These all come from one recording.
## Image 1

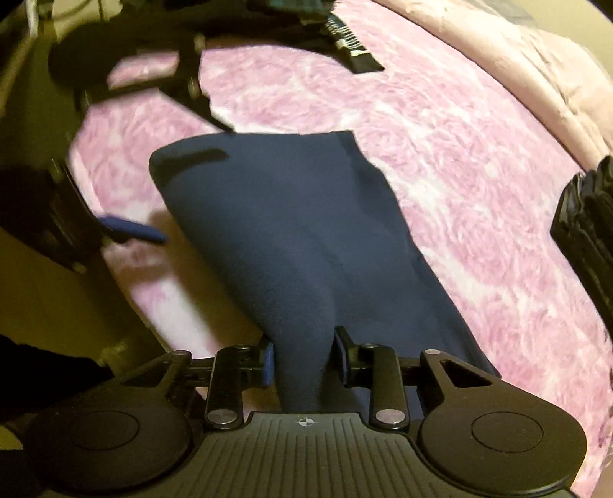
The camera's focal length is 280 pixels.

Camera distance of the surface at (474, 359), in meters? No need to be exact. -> 0.21
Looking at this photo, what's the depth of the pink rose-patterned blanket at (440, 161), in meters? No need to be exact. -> 0.38
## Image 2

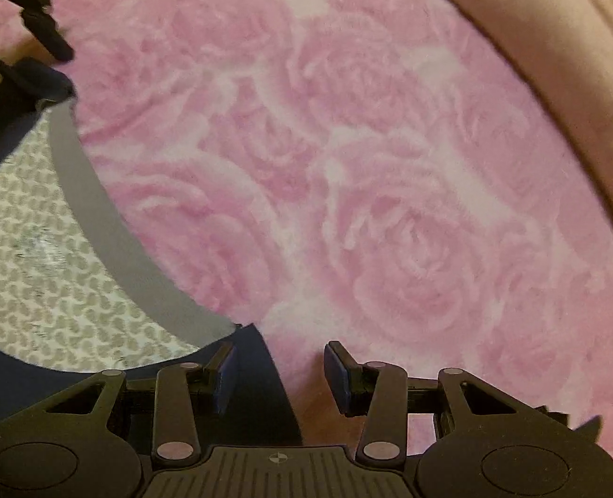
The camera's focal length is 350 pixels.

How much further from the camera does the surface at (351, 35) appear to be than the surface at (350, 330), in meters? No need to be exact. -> 0.07
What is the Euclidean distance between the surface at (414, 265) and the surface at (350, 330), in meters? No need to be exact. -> 0.06
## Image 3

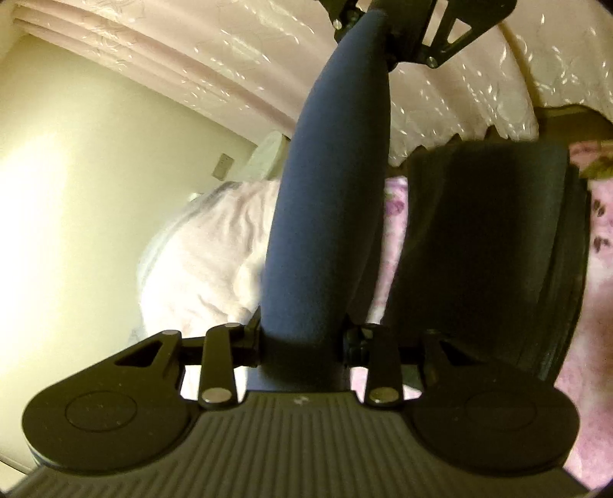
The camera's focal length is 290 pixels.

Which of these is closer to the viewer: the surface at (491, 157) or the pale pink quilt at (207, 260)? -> surface at (491, 157)
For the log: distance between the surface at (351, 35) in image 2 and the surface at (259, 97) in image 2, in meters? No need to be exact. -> 0.11
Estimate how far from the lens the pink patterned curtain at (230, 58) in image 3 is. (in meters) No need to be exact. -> 0.93
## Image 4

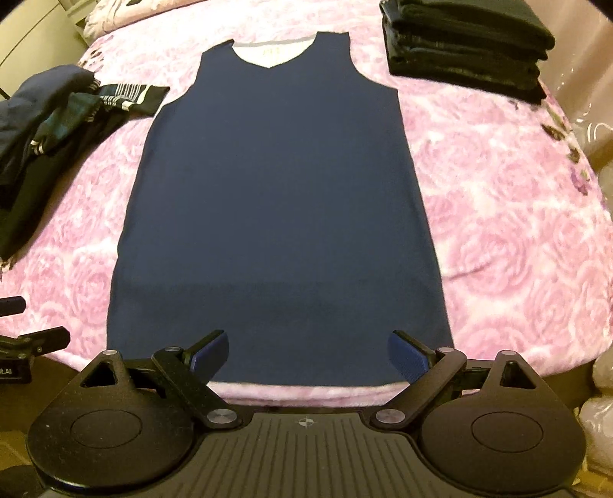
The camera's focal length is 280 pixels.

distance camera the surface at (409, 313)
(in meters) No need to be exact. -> 0.27
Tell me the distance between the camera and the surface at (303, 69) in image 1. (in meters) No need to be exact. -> 0.41
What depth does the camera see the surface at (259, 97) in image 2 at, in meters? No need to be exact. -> 0.22
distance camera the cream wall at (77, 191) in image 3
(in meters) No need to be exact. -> 1.08
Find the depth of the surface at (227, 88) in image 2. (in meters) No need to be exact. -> 0.21
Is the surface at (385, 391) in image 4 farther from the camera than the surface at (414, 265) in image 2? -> Yes.
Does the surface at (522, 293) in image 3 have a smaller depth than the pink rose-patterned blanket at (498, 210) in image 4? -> Yes.
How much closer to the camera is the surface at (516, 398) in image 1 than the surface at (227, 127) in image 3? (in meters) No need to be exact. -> 1.35
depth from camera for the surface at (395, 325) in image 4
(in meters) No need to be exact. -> 0.26
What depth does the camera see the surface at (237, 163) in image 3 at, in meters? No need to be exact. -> 1.48
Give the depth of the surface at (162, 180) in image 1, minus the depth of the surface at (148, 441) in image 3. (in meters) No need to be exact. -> 0.14
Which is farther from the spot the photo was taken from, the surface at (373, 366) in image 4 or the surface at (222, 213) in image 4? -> surface at (222, 213) in image 4
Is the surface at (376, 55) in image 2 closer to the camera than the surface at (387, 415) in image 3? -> No.
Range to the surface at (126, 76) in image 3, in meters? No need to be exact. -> 1.11
